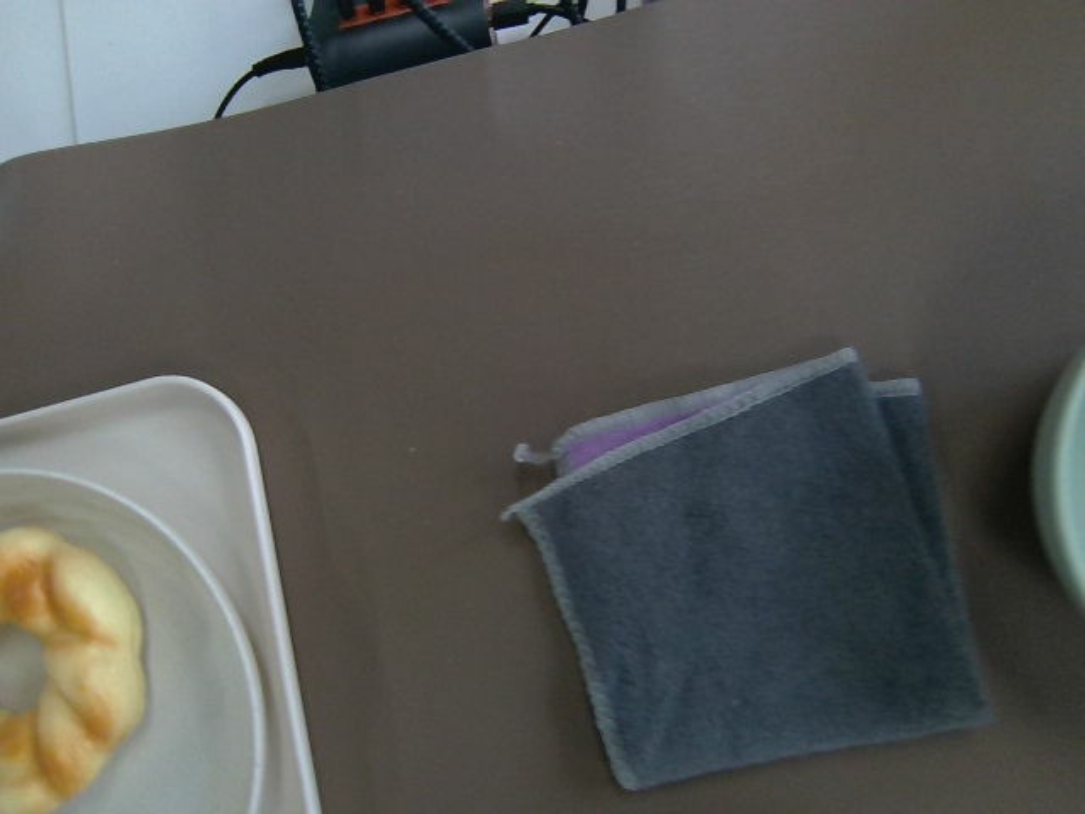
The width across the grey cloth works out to 140 millimetres.
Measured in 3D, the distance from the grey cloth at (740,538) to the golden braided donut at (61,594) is 255 millimetres.
